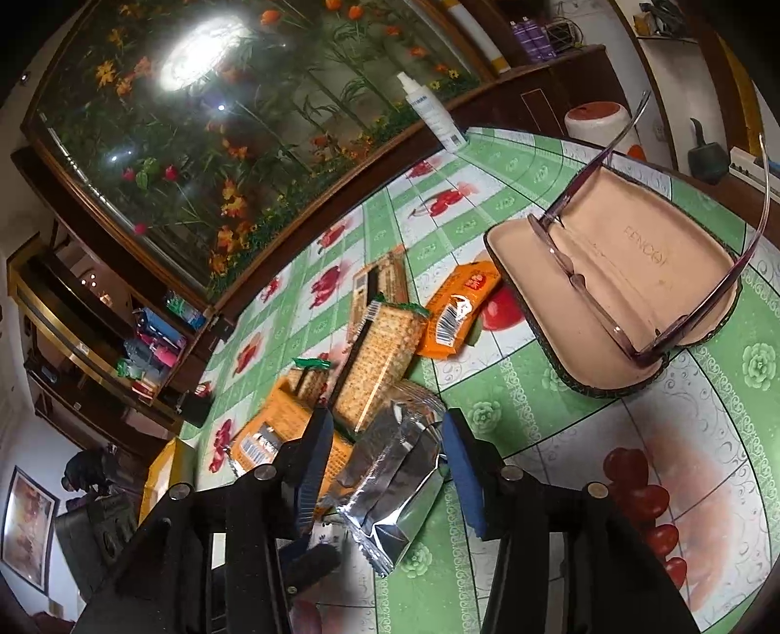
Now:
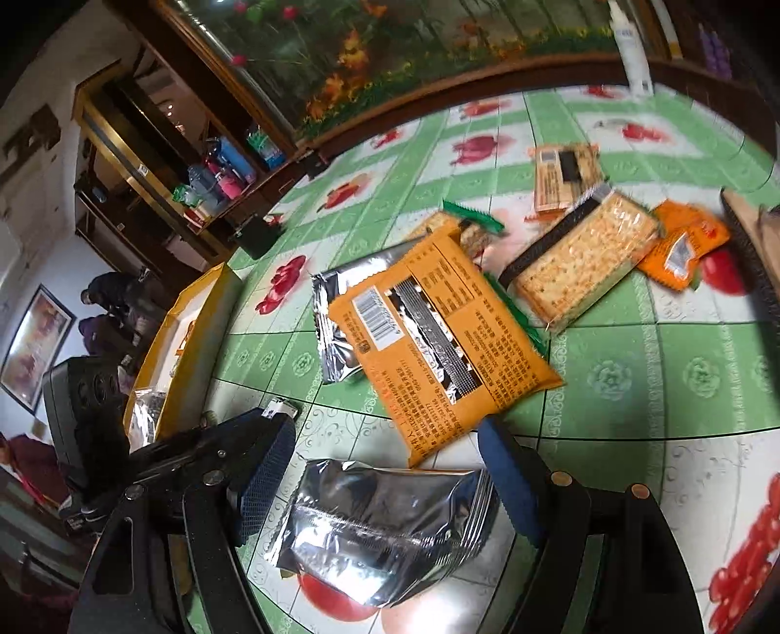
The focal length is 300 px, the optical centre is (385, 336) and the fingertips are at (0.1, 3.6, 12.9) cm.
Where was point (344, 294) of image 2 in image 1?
[236, 441]
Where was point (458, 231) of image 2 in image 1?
[289, 382]
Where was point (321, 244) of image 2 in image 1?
[239, 407]
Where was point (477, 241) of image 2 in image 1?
[317, 381]
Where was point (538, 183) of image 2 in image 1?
[352, 313]
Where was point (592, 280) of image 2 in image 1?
[374, 387]
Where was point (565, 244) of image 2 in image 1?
[355, 367]
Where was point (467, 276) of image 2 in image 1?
[295, 413]
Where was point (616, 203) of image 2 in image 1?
[383, 315]
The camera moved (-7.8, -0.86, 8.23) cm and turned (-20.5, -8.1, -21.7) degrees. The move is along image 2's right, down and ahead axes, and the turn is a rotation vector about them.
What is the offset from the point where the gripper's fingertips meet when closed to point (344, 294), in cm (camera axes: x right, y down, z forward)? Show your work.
Same point in image 1: (236, 441)
Lens distortion: too large to triangulate
Depth ≈ 15.1 cm
Right of the camera = (x − centre x) × depth / focal length = (344 − 385) × 15.1 / 300 = -2.1 cm
Down from the camera = (y − centre y) × depth / focal length = (294 − 336) × 15.1 / 300 = -2.1 cm
Offset = (right, down, depth) − fingertips = (-2.1, -2.1, 15.1) − (0.1, 3.6, 12.9) = (-2.2, -5.7, 2.2) cm
Between the fingers? no
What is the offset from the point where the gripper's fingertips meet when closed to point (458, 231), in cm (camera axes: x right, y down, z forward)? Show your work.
Same point in image 1: (289, 382)
Lens distortion: too large to triangulate
Depth ≈ 14.1 cm
Right of the camera ≈ 3.7 cm
Down from the camera ≈ -5.3 cm
Offset = (right, down, depth) − fingertips = (3.7, -5.3, 14.1) − (0.1, 3.6, 12.9) = (3.6, -8.9, 1.2) cm
Between the fingers? no
